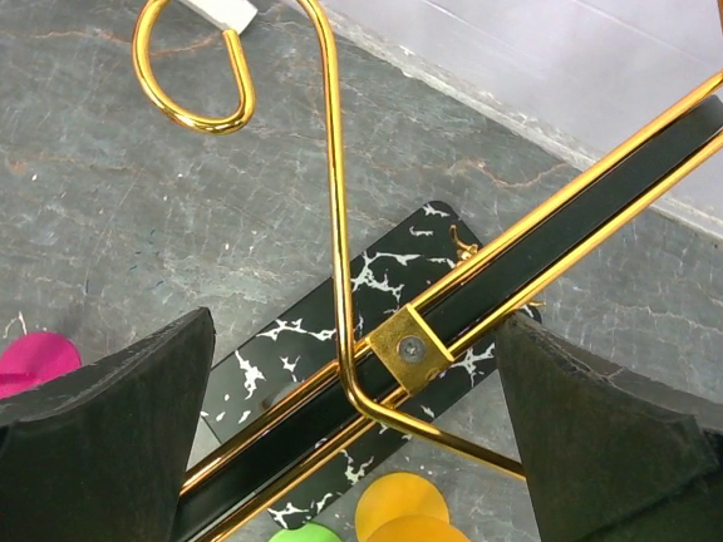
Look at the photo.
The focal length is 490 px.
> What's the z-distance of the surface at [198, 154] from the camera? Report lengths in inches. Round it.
Around 17 inches.
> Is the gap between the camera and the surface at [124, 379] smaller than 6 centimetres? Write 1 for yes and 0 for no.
0
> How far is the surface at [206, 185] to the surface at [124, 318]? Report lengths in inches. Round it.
About 5 inches.
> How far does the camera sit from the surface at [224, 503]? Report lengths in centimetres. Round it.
About 12 centimetres from the camera.
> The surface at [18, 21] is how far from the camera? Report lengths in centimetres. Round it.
Looks like 46 centimetres.
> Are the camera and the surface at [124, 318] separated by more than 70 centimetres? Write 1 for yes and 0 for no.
0
